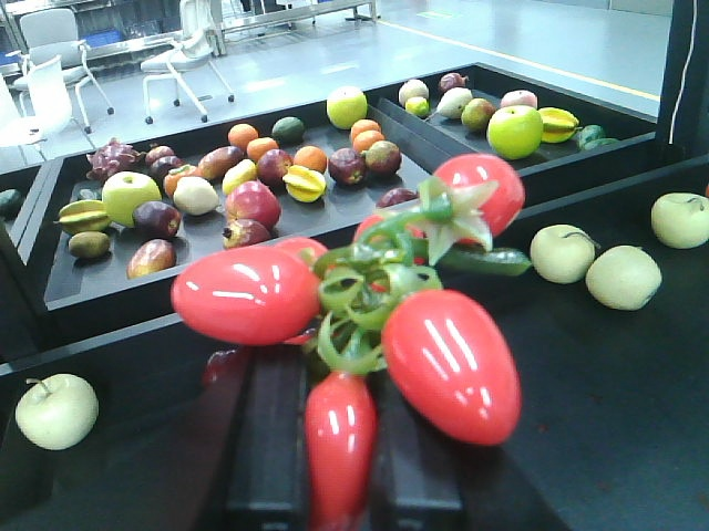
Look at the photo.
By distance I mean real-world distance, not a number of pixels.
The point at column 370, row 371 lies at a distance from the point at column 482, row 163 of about 2.1 in.
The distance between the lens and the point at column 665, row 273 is 30.2 in.
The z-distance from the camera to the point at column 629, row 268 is 26.8 in.
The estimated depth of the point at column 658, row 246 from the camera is 32.4 in.
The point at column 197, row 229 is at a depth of 42.9 in.
